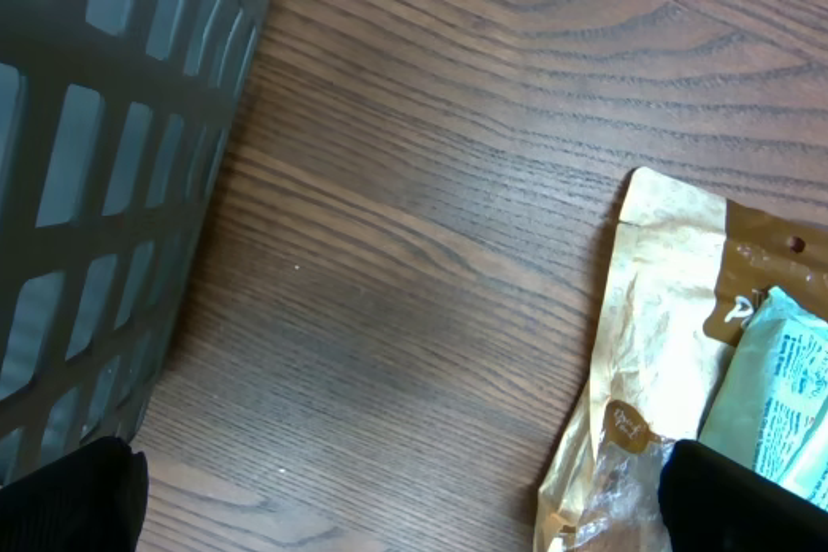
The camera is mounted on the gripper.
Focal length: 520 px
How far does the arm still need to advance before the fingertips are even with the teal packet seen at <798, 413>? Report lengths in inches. 3.2 in
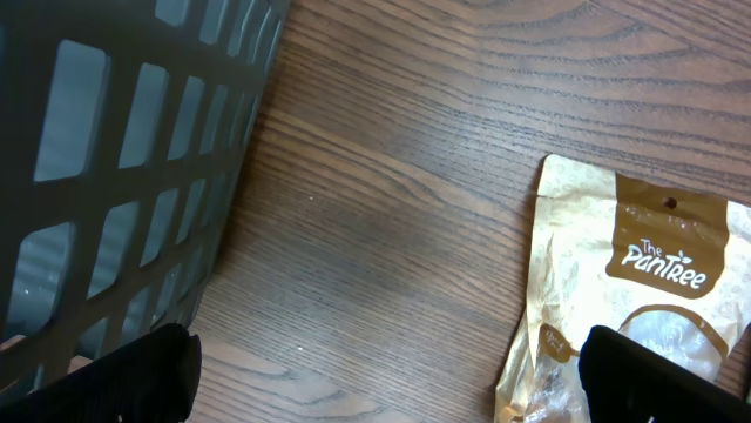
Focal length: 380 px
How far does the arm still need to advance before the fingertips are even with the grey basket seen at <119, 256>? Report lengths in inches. 1.3 in
